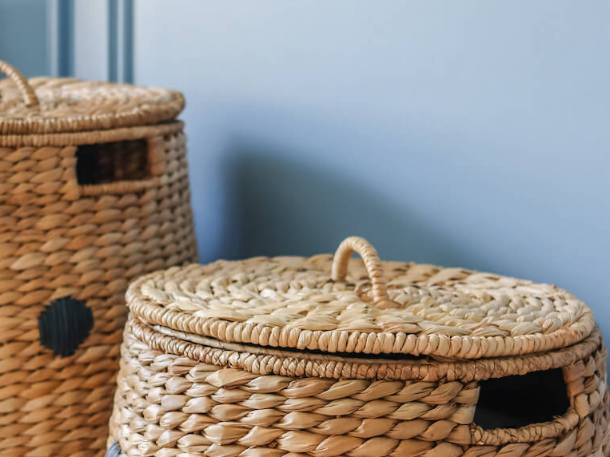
max dimension of the woven basket lid @ [360, 306]: 0.37 m
straight-line distance the rectangular handle opening @ [521, 399] to the woven basket lid @ [360, 306]: 0.21 m
